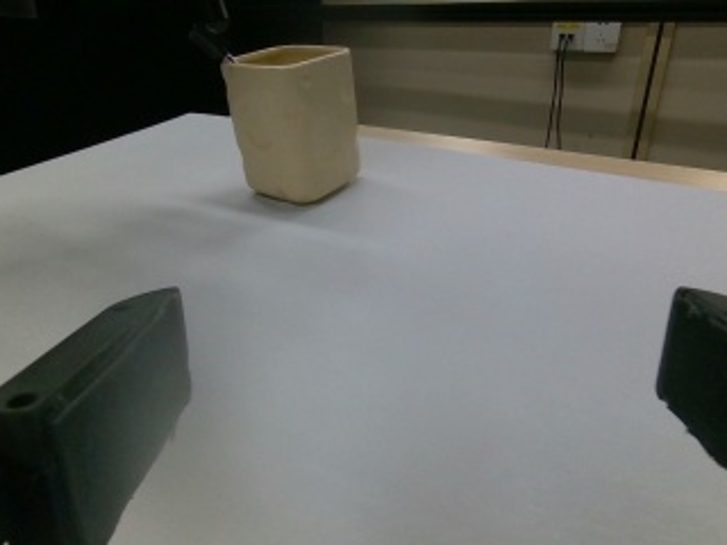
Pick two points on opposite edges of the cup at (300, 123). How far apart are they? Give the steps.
Physical span ≈ 9.8 cm
Opposite edges: (234, 131), (356, 118)
Span in pixels = √((356 - 234)² + (131 - 118)²) = 123 px
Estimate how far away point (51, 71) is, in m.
0.74
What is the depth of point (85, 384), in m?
0.06
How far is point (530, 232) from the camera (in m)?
0.34
